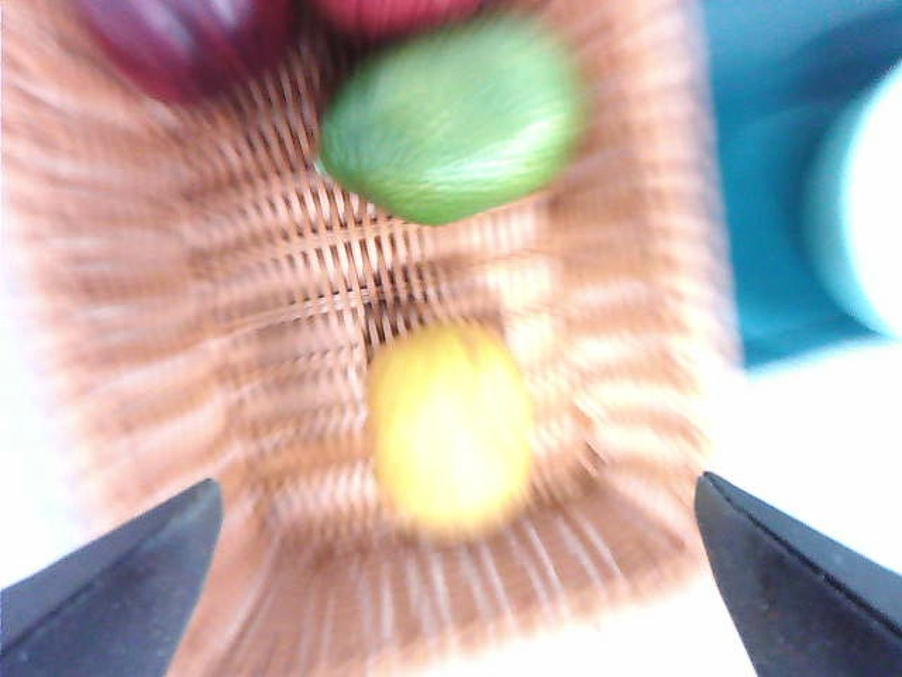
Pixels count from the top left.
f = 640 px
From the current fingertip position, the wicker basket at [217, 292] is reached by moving 9.6 cm to the left, 0.0 cm up and 13.6 cm forward.
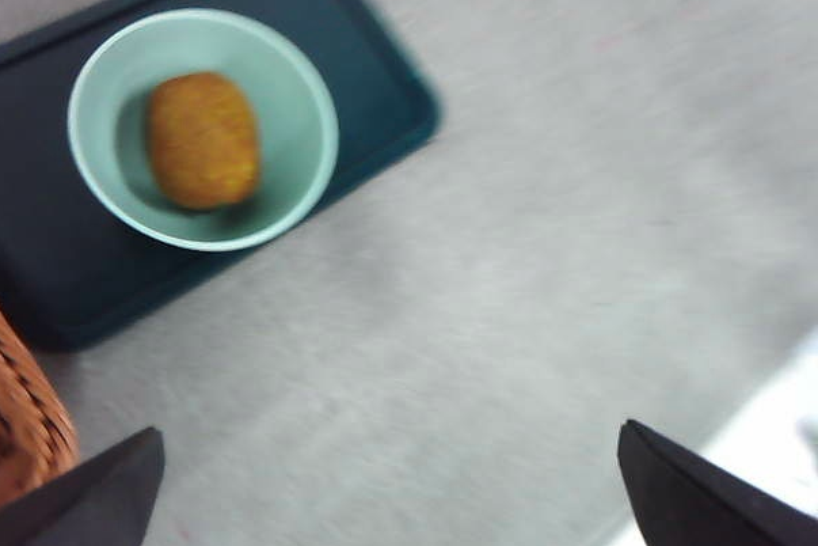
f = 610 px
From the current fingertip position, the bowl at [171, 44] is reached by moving 11.5 cm to the left, 7.9 cm up and 23.7 cm forward.
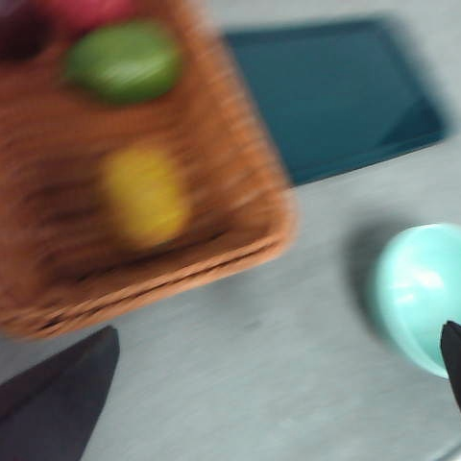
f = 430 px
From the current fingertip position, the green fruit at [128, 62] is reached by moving 10.8 cm to the left, 7.4 cm up and 22.0 cm forward.
